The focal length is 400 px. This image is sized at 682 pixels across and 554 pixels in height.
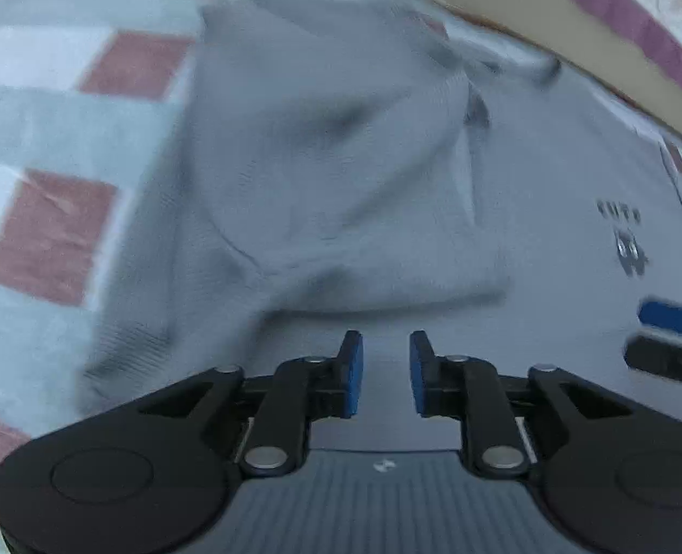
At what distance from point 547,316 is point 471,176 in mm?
105

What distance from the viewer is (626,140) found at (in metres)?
0.358

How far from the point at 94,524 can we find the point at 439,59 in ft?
1.203

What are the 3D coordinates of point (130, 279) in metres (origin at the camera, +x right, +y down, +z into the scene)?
(-0.101, 0.003, 0.176)

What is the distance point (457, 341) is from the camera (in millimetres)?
206

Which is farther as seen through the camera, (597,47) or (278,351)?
(597,47)

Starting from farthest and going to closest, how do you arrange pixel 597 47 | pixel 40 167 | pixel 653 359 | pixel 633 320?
pixel 597 47 > pixel 633 320 > pixel 40 167 > pixel 653 359

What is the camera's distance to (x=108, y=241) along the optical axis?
18.2 cm

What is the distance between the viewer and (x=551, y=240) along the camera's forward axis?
0.254 metres

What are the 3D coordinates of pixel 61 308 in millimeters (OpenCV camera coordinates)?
(-138, 18, 163)

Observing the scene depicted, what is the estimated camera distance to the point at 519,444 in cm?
6.2

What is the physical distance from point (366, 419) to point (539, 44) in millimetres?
460

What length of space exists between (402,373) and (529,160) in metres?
0.205

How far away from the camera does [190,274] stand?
178 mm

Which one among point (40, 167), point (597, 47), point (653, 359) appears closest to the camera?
point (653, 359)

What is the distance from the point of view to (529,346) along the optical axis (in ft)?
0.708

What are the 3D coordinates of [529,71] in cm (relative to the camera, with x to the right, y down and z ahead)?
(19.4, -21.4, 35.0)

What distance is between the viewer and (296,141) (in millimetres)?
223

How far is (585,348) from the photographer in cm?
22.5

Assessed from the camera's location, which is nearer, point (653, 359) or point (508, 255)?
point (653, 359)

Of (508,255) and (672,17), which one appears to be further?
(672,17)

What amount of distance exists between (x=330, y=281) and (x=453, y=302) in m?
0.073

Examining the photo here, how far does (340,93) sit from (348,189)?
0.075 m
